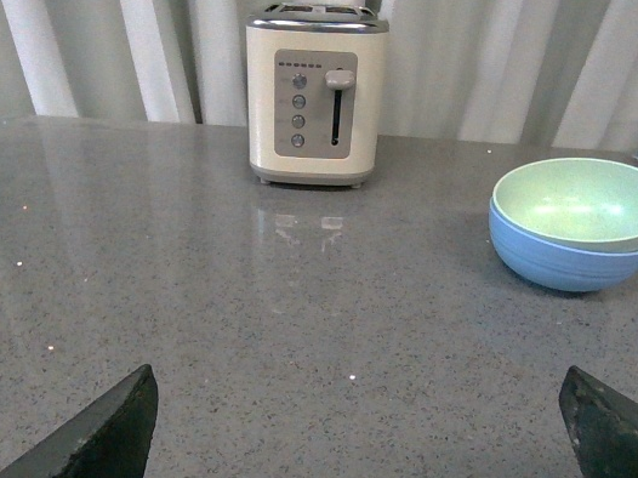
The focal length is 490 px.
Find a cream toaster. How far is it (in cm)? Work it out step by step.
Location: (315, 56)
Edge pixels: (249, 92), (379, 97)
Size in pixels = √((379 - 249)² + (97 - 92)²) = 130 px
Physical size ≈ 14.0 cm
Depth = focal length · physical size / size in pixels = 490 · 14.0 / 130 = 52.8 cm
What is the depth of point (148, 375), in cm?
9.5
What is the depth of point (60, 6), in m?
0.722
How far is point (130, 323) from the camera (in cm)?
35.1
